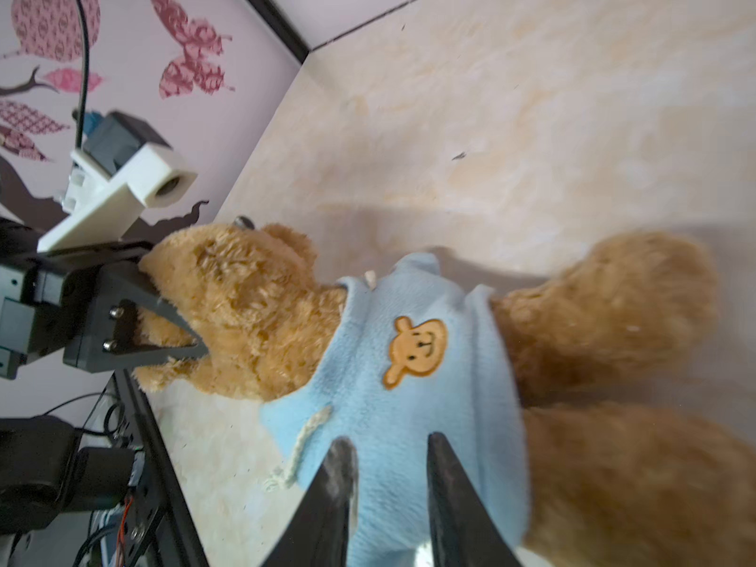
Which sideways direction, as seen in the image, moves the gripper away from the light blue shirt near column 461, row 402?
Left
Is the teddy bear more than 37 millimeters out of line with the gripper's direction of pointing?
No
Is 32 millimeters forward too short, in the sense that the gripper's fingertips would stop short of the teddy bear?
Yes
